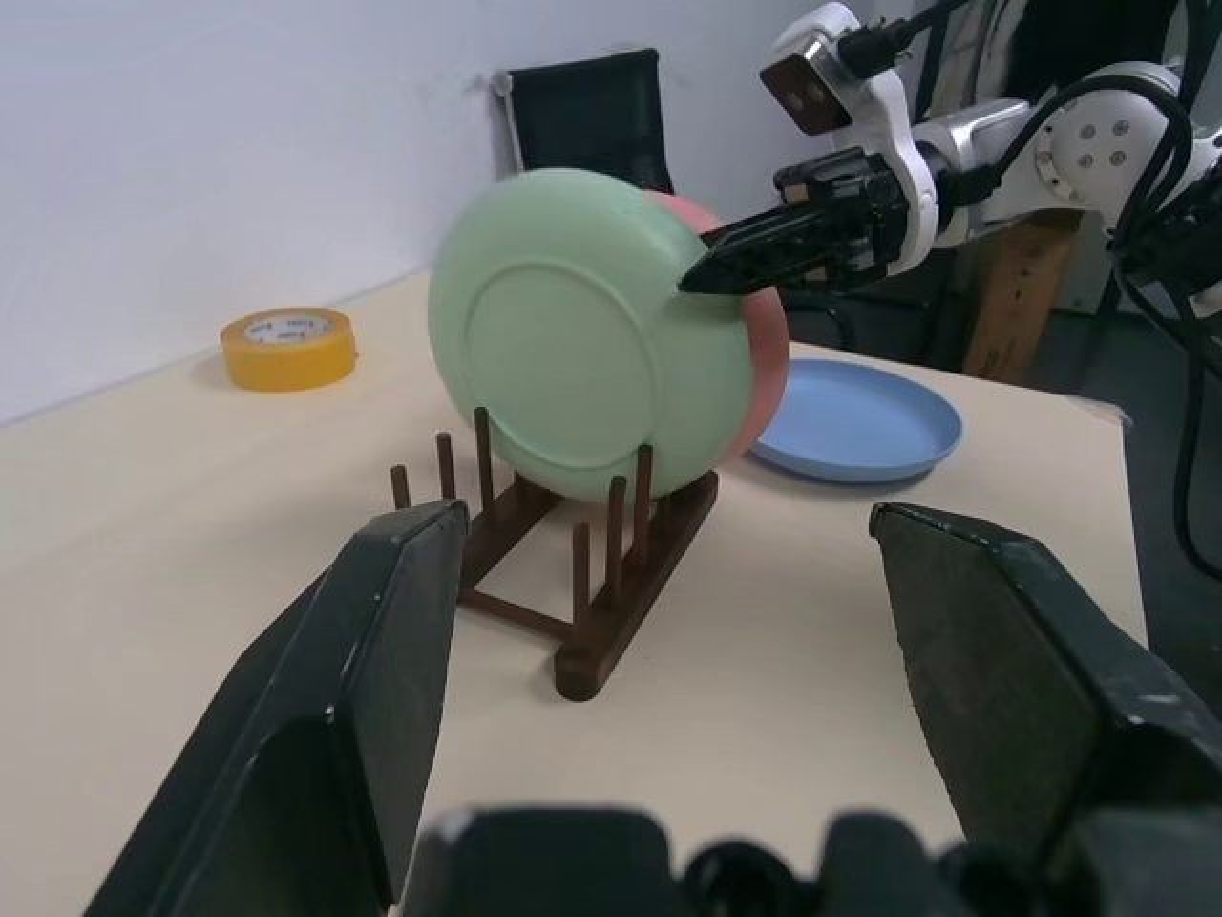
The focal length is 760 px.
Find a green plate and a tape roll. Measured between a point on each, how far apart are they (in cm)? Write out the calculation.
Green plate: pixel (562, 325), depth: about 36.4 cm
Tape roll: pixel (281, 348), depth: about 61.2 cm
Difference across the image: about 24.7 cm
Depth difference = 61.2 - 36.4 = 24.8 cm
Straight-line distance = sqrt(difference across the image^2 + depth difference^2) = sqrt(24.7^2 + 24.8^2) = 35.0 cm
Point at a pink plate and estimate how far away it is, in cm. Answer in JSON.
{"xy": [766, 400], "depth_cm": 41.9}
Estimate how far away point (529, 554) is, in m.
0.439
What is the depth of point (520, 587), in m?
0.414
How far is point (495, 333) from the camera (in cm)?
38.2
